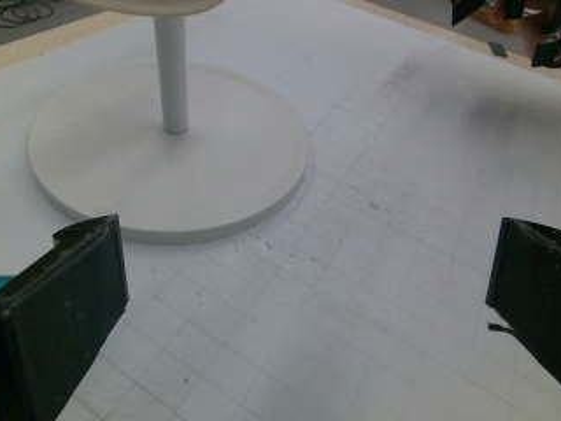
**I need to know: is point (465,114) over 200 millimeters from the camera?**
yes

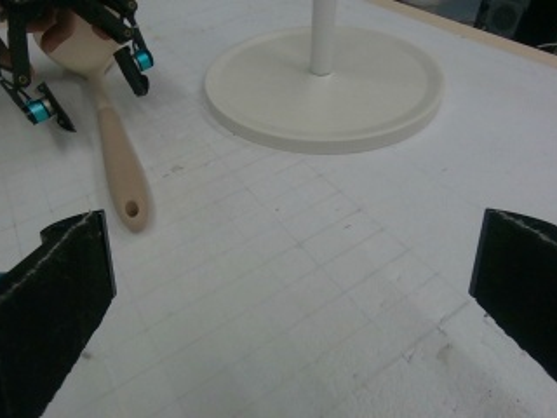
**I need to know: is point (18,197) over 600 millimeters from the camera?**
no

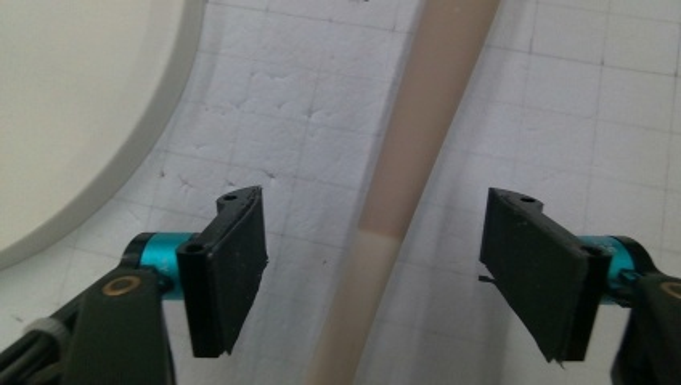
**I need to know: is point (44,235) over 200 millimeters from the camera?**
no

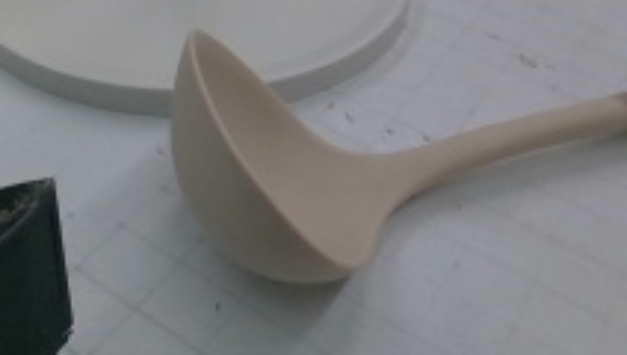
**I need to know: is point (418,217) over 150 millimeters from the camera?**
yes

